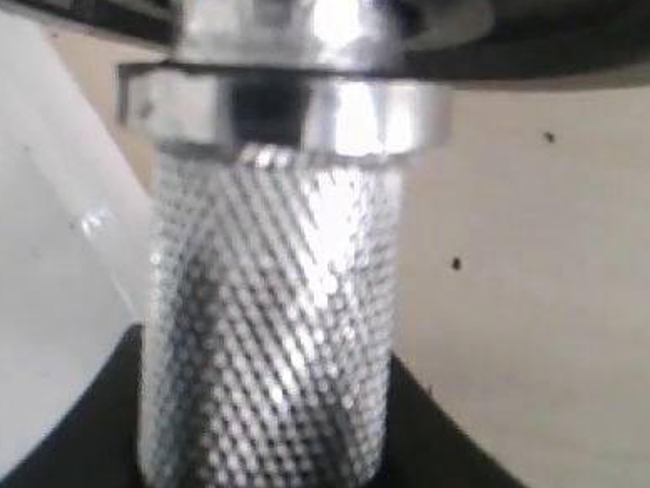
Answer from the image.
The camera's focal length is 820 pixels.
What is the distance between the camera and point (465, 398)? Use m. 0.125
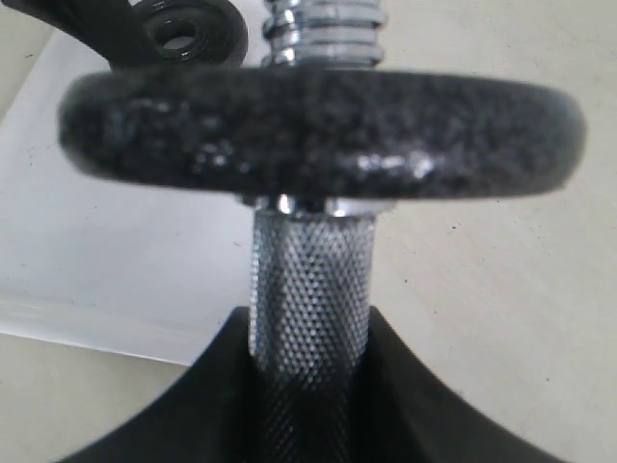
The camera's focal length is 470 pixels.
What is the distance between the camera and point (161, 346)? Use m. 0.232
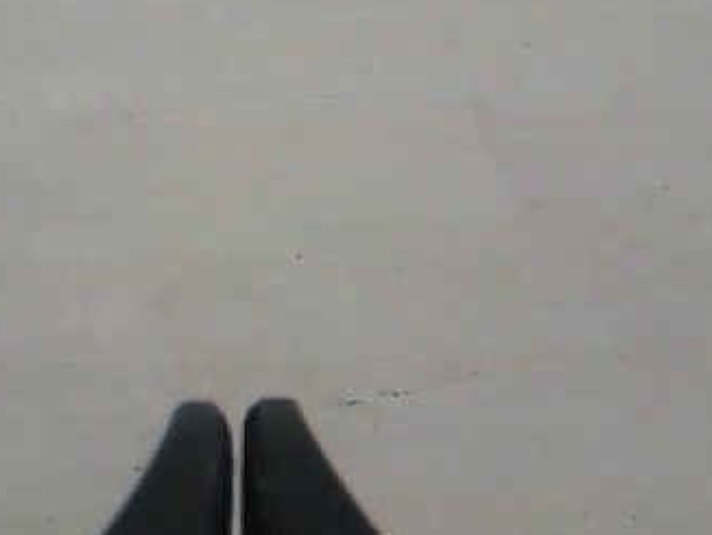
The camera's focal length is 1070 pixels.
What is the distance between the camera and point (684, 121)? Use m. 0.493
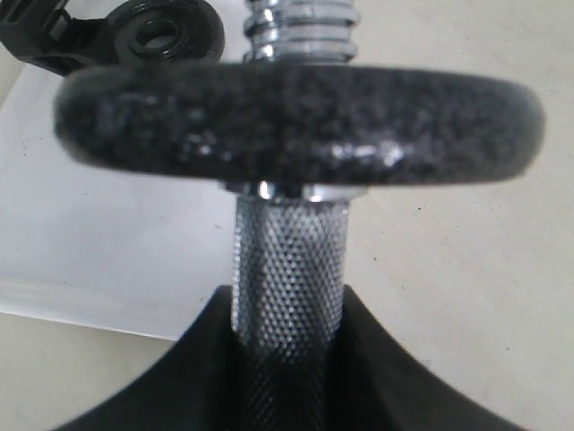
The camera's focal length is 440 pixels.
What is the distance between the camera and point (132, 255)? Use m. 0.251
